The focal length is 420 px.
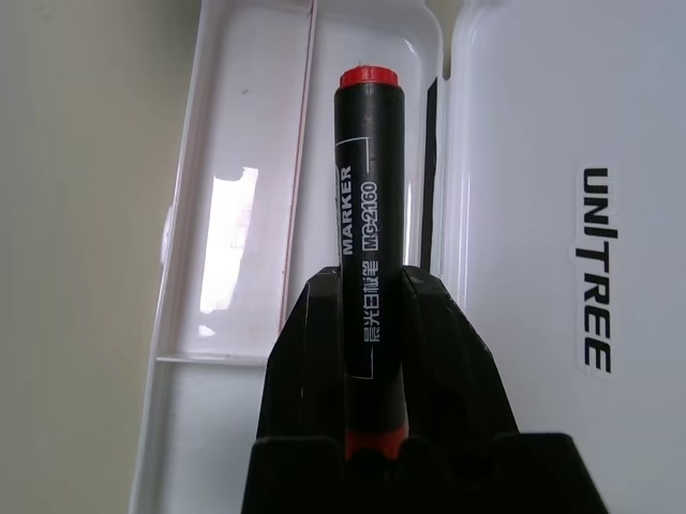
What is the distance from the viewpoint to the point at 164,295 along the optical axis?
132mm

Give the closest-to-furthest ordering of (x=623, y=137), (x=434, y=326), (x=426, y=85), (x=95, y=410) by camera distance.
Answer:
(x=434, y=326)
(x=623, y=137)
(x=95, y=410)
(x=426, y=85)

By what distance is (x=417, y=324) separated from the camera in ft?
0.296

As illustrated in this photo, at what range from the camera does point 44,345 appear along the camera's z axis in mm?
129

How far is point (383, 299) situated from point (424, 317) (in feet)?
0.059

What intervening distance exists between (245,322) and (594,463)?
0.103 meters

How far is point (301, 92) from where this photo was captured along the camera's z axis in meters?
0.153

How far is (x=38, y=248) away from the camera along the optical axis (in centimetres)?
13.2

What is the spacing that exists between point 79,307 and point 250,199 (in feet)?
0.209

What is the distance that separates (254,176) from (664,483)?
0.136 m

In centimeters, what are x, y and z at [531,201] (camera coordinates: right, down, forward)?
(5.9, -1.7, 12.6)

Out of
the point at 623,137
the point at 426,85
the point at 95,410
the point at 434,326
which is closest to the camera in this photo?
the point at 434,326

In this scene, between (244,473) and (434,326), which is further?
(244,473)

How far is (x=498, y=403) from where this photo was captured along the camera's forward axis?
7.3cm

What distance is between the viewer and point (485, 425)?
2.70 inches

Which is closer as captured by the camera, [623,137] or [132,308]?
[623,137]

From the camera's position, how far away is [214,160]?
14.3 centimetres

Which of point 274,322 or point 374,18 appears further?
point 374,18

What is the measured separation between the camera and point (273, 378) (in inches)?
3.13

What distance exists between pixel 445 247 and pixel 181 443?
105 millimetres

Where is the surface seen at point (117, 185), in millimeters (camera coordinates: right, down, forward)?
(-73, -24, 140)

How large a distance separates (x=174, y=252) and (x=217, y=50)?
2.89 inches

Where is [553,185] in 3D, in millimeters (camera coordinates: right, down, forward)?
(63, -21, 122)
